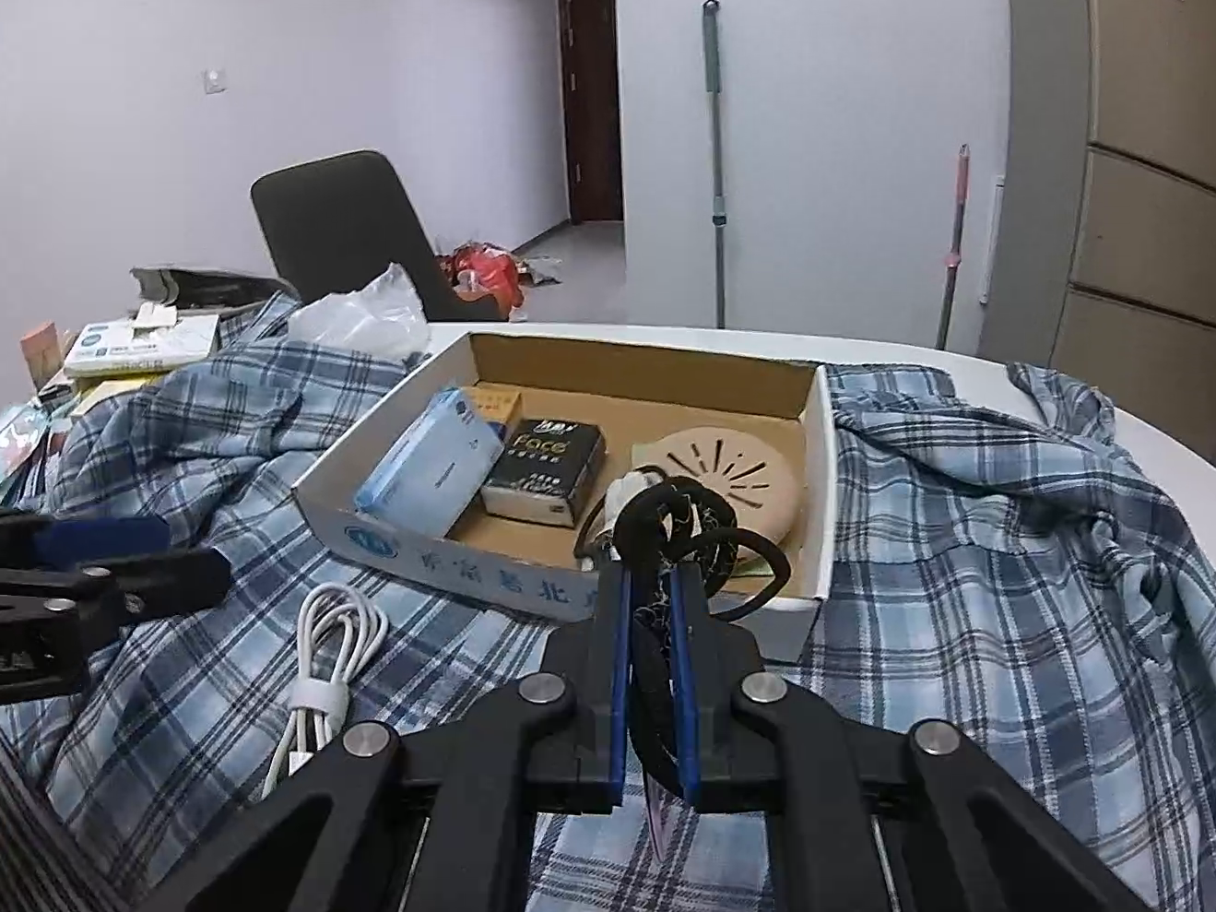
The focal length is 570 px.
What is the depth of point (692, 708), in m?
0.073
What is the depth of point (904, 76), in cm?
101.2
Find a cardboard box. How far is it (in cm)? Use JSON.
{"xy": [639, 392], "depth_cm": 36.8}
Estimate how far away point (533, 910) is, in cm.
12.5
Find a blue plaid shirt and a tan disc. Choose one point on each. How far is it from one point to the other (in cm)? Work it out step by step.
Blue plaid shirt: at (1022, 591), depth ≈ 22.3 cm
Tan disc: at (736, 467), depth ≈ 27.3 cm
Gap across the image ≈ 15.3 cm
Depth gap = 27.3 - 22.3 = 5.0 cm
Distance = √(gap across the image² + depth gap²) = √(15.3² + 5.0²) = 16.1 cm
